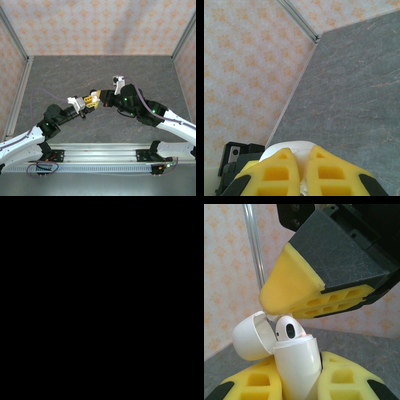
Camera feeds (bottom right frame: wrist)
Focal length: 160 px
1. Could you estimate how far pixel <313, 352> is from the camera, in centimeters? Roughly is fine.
Roughly 7 centimeters.
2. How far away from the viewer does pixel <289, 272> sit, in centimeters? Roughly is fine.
Roughly 9 centimeters.
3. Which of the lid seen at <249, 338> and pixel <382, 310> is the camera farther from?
Pixel <382, 310>.
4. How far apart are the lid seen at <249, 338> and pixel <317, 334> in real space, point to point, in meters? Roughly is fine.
Roughly 0.69 meters.
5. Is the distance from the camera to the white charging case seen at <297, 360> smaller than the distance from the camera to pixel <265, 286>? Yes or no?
Yes.
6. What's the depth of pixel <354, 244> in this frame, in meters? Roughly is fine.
Roughly 0.09 meters.
